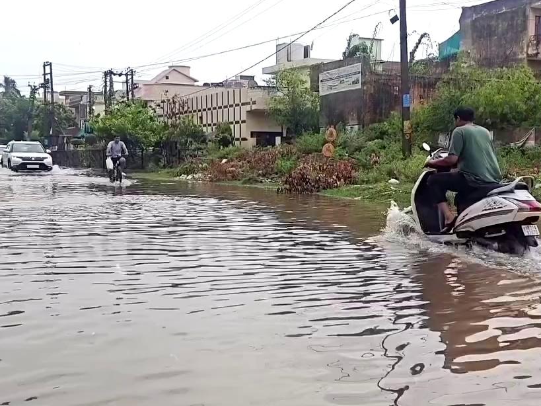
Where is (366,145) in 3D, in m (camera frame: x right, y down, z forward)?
(3.55, -2.12, 26.51)

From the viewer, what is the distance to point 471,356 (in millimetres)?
4187

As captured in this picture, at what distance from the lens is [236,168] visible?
89.4 ft

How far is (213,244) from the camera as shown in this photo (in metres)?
8.97

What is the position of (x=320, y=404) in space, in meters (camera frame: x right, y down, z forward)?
(0.24, 0.96, 3.42)

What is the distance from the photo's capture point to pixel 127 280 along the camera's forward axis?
650 cm

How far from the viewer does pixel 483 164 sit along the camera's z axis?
7.64 meters

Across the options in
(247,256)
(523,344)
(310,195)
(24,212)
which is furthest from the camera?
(310,195)

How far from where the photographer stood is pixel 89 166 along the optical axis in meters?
47.1

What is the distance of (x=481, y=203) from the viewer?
7.46 meters

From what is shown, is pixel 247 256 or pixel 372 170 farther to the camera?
pixel 372 170

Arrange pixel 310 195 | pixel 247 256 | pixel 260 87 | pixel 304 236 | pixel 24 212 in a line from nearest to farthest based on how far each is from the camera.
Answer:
pixel 247 256, pixel 304 236, pixel 24 212, pixel 310 195, pixel 260 87

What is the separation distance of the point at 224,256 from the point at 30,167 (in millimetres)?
26308

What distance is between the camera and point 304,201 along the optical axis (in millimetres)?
16823

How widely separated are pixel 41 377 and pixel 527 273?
15.0 feet

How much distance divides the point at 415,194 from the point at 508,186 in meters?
1.34

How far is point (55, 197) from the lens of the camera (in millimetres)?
17132

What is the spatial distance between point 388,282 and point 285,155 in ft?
67.2

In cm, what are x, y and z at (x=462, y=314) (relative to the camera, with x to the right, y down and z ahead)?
(139, 81, 521)

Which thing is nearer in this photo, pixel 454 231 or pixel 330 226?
pixel 454 231

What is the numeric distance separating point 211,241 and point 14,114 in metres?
72.6

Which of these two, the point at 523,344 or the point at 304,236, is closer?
the point at 523,344

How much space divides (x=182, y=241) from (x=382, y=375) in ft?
18.9
